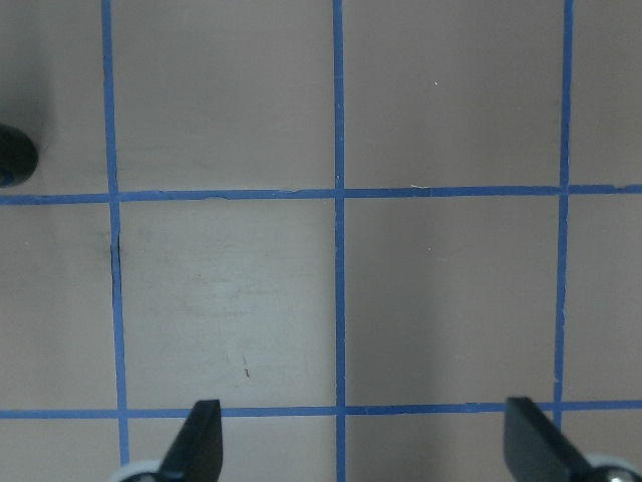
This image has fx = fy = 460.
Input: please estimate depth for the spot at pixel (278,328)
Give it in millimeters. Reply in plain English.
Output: 506 mm from the camera.
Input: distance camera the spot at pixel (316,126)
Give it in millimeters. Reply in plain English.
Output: About 491 mm.
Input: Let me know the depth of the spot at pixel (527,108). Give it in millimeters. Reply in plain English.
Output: It's 491 mm away.
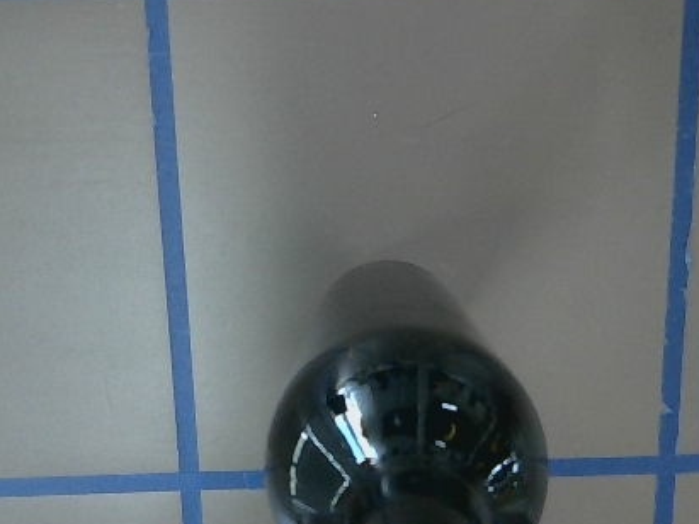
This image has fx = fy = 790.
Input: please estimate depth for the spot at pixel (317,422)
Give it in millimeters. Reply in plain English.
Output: 192 mm from the camera.
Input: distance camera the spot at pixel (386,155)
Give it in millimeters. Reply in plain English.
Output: About 366 mm.
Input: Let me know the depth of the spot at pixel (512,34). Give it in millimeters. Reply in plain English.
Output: It's 356 mm away.
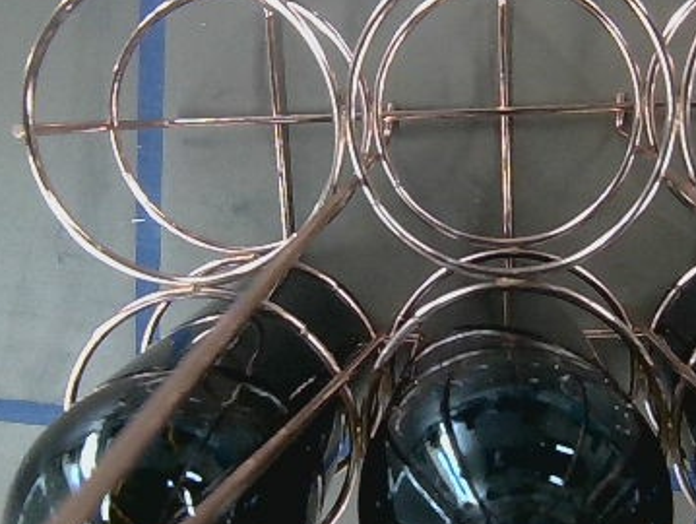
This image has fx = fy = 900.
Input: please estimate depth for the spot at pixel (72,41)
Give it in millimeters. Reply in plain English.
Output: 366 mm from the camera.
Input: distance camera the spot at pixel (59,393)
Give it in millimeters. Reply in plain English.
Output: About 395 mm.
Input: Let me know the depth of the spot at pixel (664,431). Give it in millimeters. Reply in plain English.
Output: It's 272 mm away.
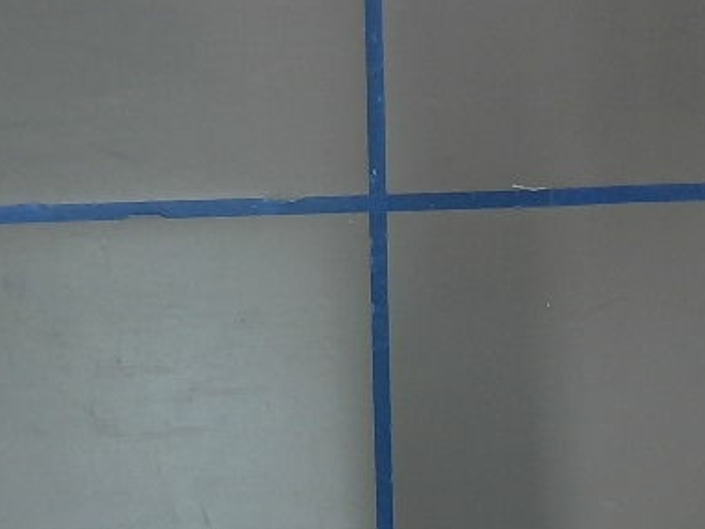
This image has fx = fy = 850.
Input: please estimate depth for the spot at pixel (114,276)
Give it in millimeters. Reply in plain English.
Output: 482 mm from the camera.
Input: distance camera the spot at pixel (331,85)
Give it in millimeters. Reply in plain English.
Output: About 481 mm.
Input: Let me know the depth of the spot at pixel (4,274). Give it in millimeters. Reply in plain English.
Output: It's 480 mm away.
